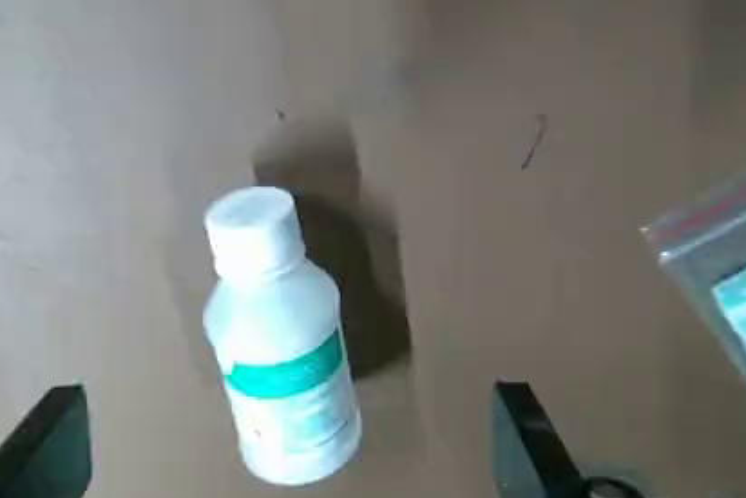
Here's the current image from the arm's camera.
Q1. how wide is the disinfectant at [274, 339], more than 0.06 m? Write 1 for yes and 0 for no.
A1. 0

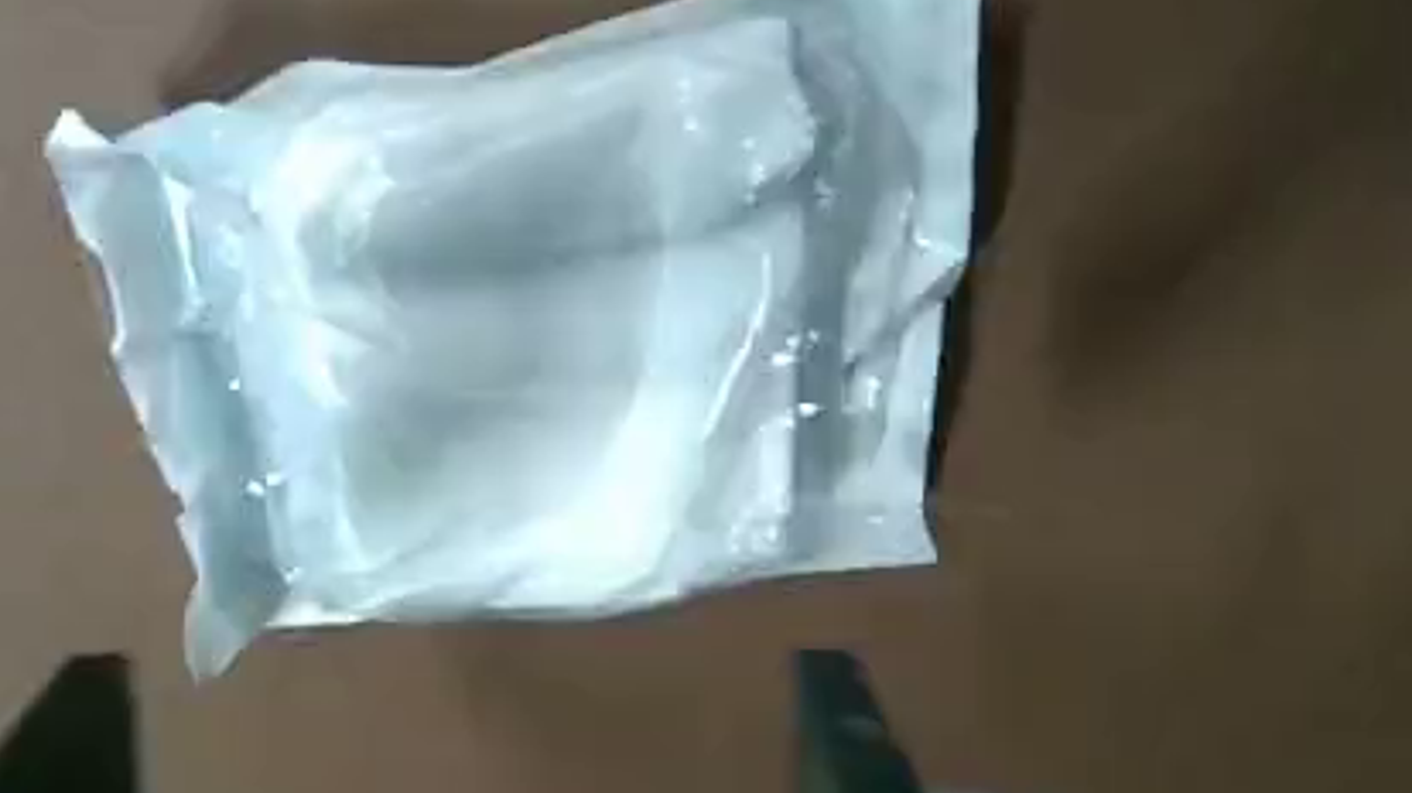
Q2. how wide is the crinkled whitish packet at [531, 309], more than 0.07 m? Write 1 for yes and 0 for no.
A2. 1

